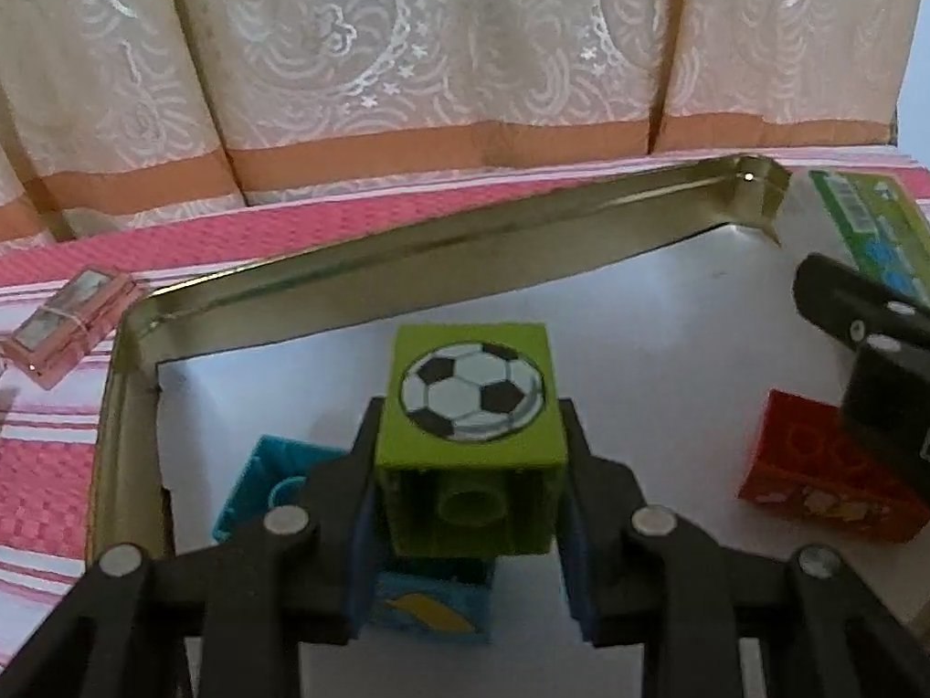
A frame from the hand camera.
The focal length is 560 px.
- To pick up the green block located at (473, 444), how wide is it across in cm?
- The physical width of the green block located at (473, 444) comes out to 3.1 centimeters.
- depth from camera for the green block located at (473, 444)
[cm]
- In camera coordinates, the green block located at (473, 444) has a depth of 8.9 centimeters.
